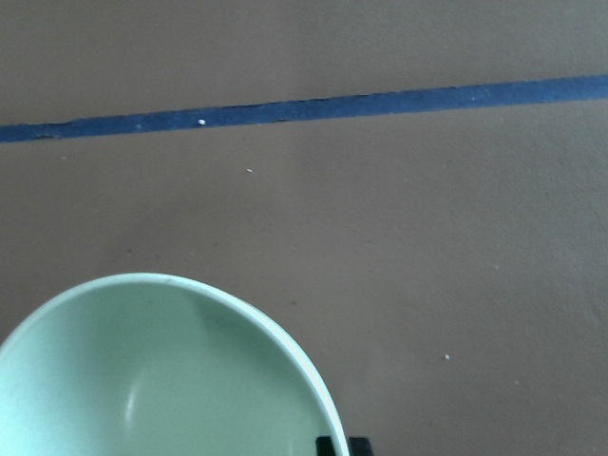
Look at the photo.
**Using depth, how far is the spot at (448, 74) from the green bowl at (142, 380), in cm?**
18.9 centimetres

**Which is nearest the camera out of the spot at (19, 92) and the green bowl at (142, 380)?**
The green bowl at (142, 380)

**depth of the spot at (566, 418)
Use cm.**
18.3 centimetres

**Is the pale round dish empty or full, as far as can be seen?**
It looks empty.

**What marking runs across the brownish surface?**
A dark blue stripe runs across it from one side to the other.

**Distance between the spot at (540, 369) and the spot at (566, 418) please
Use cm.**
2.3 centimetres

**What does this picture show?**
A pale green bowl, partly cut off at the lower left, sits on a brownish surface with a blue stripe and a few small white specks.

